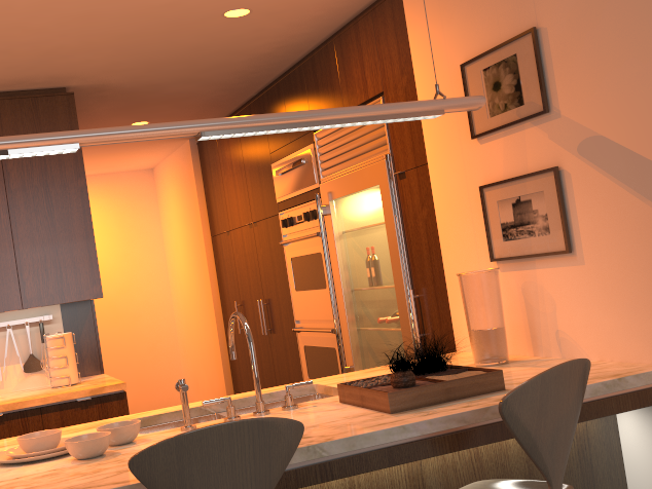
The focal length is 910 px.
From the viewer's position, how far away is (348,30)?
4.65m

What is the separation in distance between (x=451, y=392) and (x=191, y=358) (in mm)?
6167

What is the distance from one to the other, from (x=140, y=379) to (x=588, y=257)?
656 centimetres

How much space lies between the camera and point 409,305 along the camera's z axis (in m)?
4.37

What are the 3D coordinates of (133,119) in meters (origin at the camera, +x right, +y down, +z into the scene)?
(-1.36, -0.88, 6.40)

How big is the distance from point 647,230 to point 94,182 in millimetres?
6922

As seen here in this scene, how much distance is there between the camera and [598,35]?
9.52 feet

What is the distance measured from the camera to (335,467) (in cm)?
235

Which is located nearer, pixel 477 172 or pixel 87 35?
pixel 477 172

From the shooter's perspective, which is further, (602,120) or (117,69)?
(117,69)

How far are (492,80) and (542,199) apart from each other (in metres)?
0.51

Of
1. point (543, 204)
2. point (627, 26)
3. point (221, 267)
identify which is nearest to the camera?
point (627, 26)

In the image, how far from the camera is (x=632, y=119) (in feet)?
9.21

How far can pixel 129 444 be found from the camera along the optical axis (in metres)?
2.74

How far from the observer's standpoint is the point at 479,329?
3338 mm

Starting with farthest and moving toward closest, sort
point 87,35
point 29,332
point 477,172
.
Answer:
1. point 29,332
2. point 87,35
3. point 477,172

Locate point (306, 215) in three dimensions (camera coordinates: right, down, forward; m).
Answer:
(-0.11, -0.17, 5.44)

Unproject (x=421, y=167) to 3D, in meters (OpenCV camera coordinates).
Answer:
(0.43, -0.34, 4.14)

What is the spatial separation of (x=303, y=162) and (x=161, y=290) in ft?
13.4

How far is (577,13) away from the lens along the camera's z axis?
2.98m

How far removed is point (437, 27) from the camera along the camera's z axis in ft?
12.4

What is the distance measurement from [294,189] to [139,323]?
3893 millimetres
